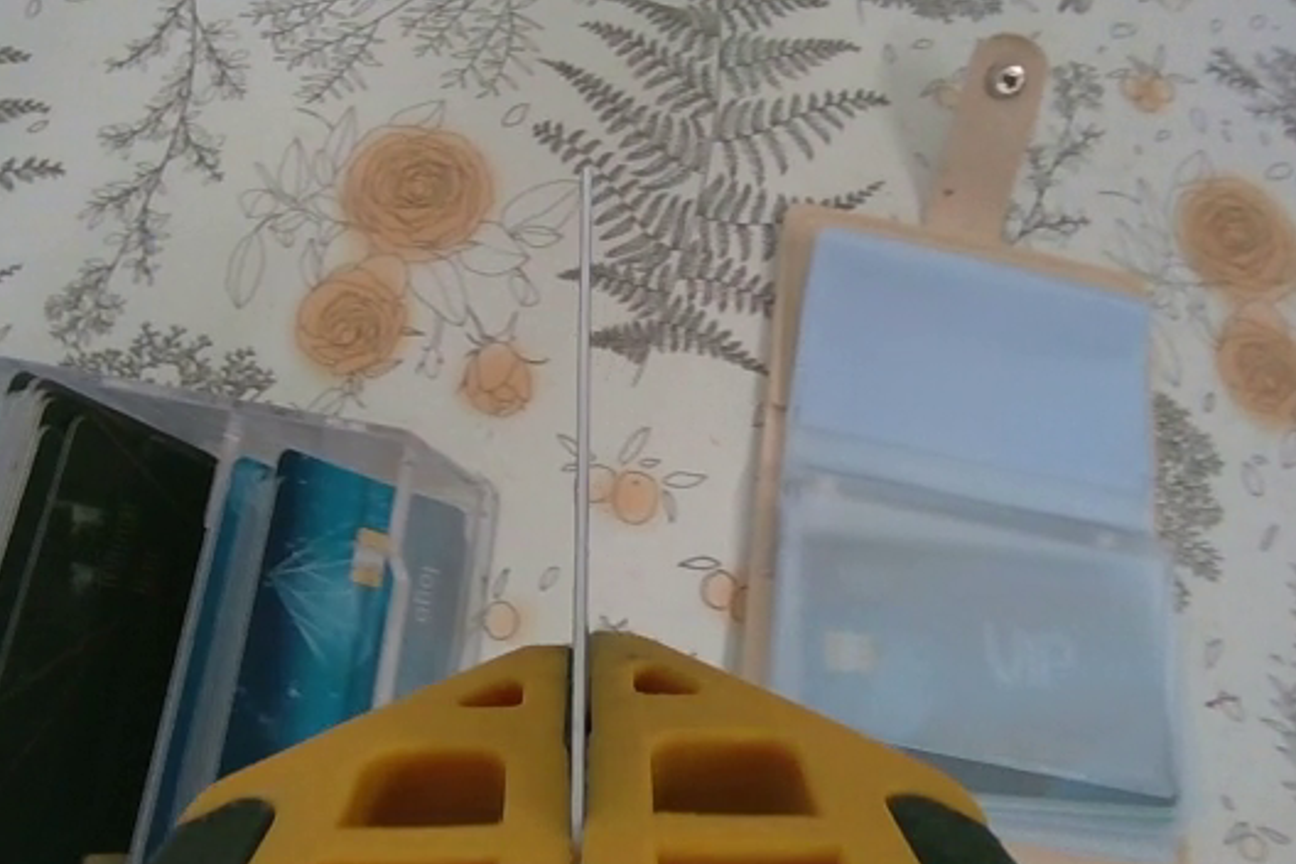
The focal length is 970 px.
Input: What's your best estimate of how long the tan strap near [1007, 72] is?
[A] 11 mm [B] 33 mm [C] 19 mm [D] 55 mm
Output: D
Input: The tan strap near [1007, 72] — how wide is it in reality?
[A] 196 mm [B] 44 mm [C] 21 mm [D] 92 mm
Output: C
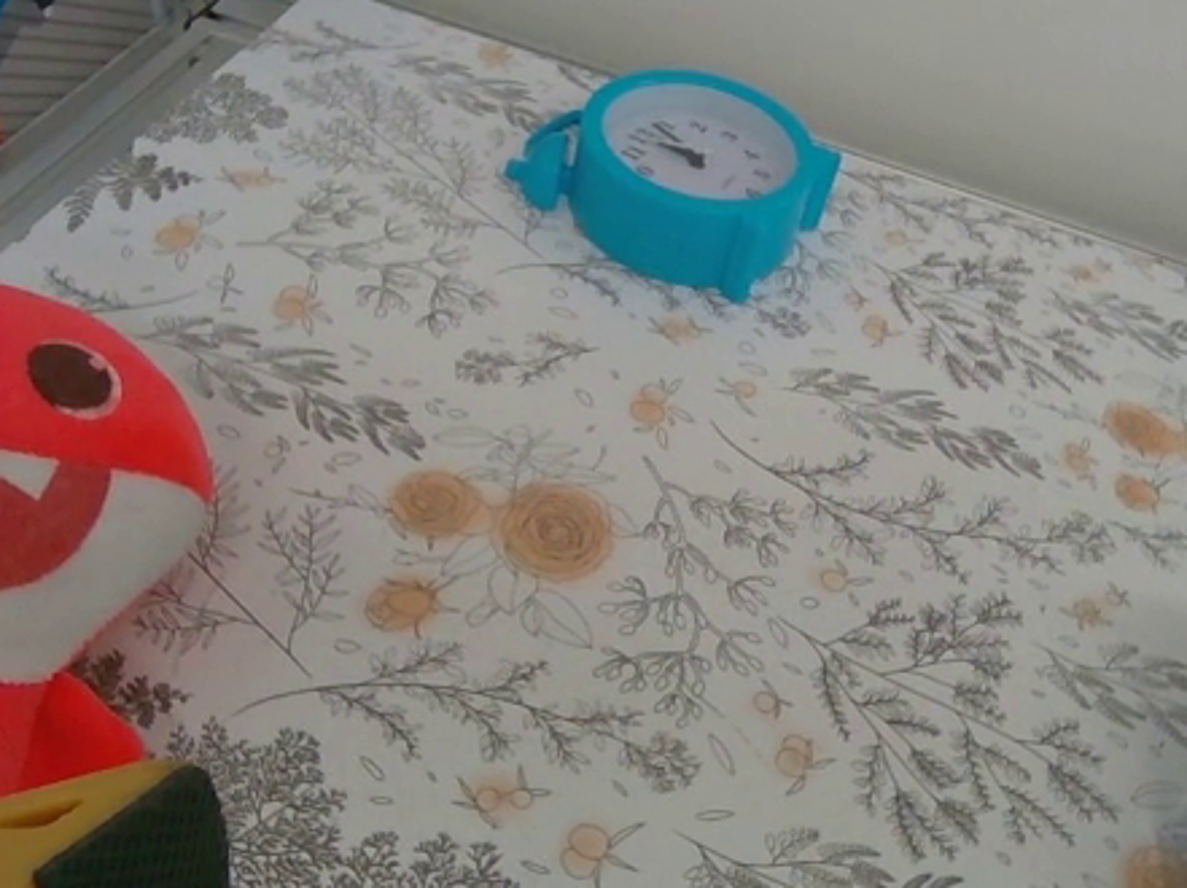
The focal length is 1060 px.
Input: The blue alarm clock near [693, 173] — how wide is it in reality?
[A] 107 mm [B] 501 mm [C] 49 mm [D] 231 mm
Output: A
